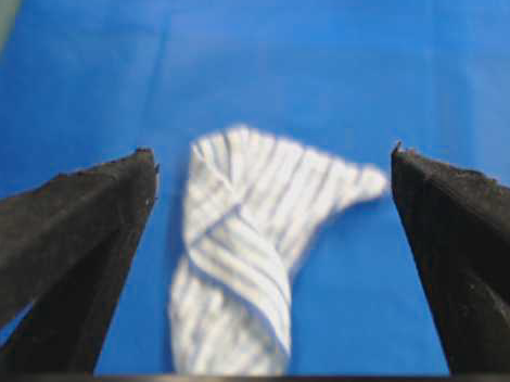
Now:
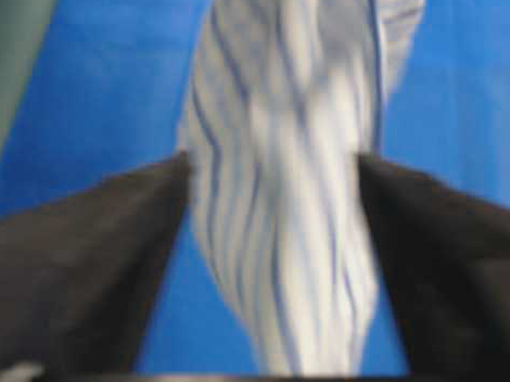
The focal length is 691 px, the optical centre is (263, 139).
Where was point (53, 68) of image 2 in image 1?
[21, 54]
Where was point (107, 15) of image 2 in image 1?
[79, 1]
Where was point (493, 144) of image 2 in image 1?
[473, 133]
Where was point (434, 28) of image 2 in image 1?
[414, 17]
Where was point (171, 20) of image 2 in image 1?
[145, 6]
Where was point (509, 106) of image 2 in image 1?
[489, 95]
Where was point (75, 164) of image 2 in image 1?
[41, 151]
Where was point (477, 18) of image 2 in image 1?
[458, 8]
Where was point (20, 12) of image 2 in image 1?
out of view
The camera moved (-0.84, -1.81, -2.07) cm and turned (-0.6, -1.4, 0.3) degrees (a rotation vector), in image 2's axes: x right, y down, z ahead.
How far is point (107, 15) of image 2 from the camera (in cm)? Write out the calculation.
In image 1: (79, 1)
Lens distortion: small
With the camera's turn undone = (79, 1) rotated by (0.6, 1.4, -0.3) degrees = (96, -5)
Parallax in y = -5 − 15 = -20 px
Pixels from centre = -5 − 139 = -144 px
Depth = (focal length × move down − pixels from centre × move ahead) ÷ parallax = (691 × (-1.81) − (-144) × (-2.07)) ÷ (-20) = (-1250.71 − 298.08) ÷ (-20) = -1548.79 ÷ (-20) = 77.4 cm
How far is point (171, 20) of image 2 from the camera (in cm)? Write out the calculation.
In image 1: (145, 6)
Lens distortion: small
With the camera's turn undone = (145, 6) rotated by (0.6, 1.4, -0.3) degrees = (161, 0)
Parallax in y = 0 − 20 = -20 px
Pixels from centre = 0 − 139 = -139 px
Depth = (focal length × move down − pixels from centre × move ahead) ÷ parallax = (691 × (-1.81) − (-139) × (-2.07)) ÷ (-20) = (-1250.71 − 287.73) ÷ (-20) = -1538.44 ÷ (-20) = 76.9 cm
